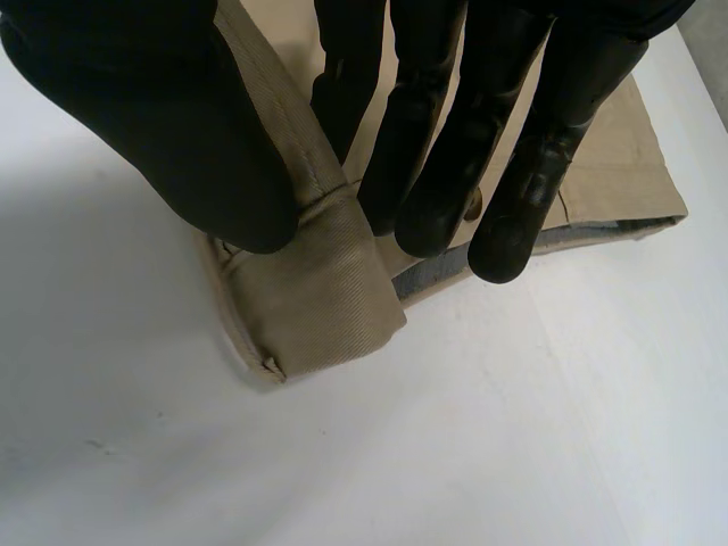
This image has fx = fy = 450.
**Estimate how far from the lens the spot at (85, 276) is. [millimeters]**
Around 136 mm.

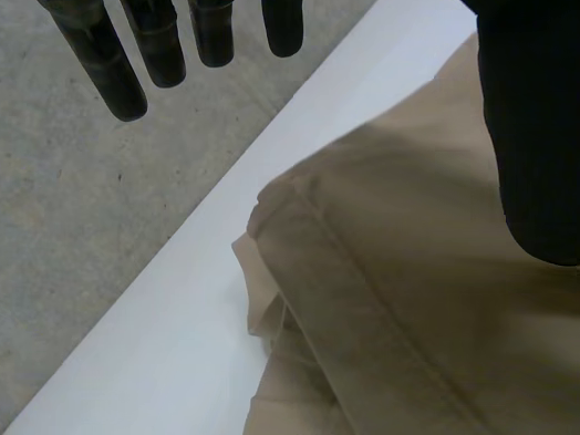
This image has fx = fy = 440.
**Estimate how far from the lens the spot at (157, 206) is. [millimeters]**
Around 566 mm.

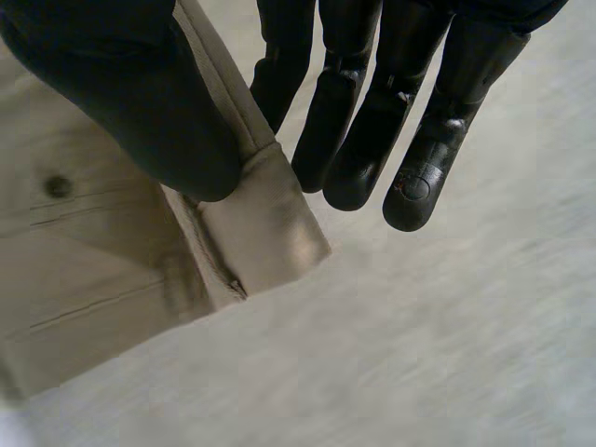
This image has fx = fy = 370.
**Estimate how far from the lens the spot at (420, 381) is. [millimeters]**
Around 603 mm.

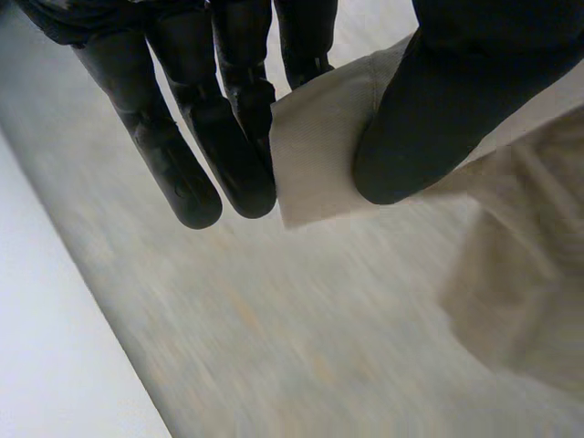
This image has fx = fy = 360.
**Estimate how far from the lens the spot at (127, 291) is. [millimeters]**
Around 669 mm.

